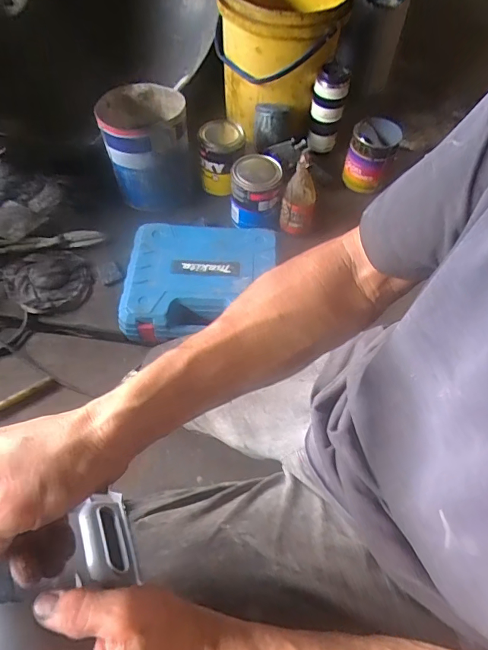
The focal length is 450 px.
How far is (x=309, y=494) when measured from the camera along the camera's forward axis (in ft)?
1.40

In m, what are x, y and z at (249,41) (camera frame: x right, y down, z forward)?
(0.010, -0.559, 0.880)

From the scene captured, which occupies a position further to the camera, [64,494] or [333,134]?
[333,134]

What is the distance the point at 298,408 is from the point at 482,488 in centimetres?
27.9

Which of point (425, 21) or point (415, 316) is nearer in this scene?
point (415, 316)

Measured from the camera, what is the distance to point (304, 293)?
0.33 meters

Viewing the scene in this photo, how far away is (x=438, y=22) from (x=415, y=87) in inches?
5.71

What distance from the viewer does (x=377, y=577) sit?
1.158 ft

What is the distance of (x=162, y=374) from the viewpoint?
0.943 ft

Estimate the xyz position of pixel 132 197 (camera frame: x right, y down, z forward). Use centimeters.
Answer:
(-23.3, -26.5, 93.0)

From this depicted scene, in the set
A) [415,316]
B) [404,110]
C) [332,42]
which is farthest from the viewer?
[404,110]

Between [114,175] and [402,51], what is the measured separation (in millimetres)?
779

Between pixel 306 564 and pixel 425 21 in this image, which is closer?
pixel 306 564

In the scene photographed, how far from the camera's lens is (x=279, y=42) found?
2.818ft

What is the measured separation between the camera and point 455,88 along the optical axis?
4.090 ft

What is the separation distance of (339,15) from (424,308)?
0.81 metres

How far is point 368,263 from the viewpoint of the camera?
1.096 ft

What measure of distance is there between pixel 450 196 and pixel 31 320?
0.73 meters

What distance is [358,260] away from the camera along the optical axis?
33.9 cm

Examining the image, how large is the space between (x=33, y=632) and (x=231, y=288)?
56.7 cm

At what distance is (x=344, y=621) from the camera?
32.8 cm

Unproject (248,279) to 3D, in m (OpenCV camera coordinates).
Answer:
(0.008, -0.081, 0.782)

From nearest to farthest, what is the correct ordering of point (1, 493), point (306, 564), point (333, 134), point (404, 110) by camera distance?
point (1, 493), point (306, 564), point (333, 134), point (404, 110)
